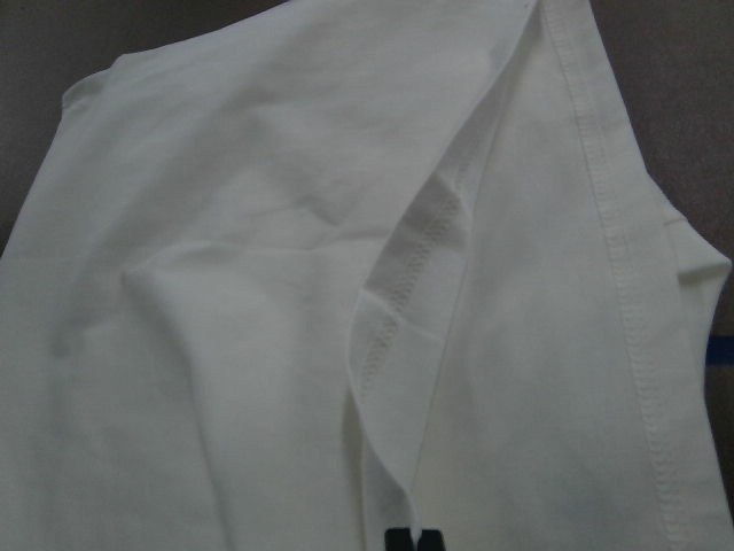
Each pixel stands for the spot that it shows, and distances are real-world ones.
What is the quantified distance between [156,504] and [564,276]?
18.4 cm

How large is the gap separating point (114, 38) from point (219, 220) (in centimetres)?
19.4

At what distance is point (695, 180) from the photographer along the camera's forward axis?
20.2 cm

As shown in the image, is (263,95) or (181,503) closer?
(181,503)

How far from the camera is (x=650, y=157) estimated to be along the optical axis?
211mm

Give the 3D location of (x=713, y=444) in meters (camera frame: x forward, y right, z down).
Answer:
(0.166, 0.108, 0.054)

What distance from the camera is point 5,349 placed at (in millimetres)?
270

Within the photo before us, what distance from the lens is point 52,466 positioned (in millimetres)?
234

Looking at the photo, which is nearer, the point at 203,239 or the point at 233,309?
the point at 233,309

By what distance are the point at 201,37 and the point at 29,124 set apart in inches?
5.68

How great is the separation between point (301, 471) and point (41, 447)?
0.429 ft

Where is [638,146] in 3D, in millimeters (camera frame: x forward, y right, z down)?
(214, 109, -51)

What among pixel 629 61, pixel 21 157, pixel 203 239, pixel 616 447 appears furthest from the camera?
pixel 21 157

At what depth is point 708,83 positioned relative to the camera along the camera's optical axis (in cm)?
21.5

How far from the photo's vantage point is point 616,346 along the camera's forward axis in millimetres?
184

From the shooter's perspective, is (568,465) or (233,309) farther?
(233,309)

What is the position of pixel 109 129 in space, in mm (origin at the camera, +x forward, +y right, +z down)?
(317, -155, -87)

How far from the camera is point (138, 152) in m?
0.301

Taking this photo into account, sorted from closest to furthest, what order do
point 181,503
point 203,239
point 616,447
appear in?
point 616,447, point 181,503, point 203,239

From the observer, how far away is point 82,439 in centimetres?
23.5

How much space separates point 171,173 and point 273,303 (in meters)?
0.110

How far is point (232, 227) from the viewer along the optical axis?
10.22 inches

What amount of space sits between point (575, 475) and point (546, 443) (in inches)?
0.51
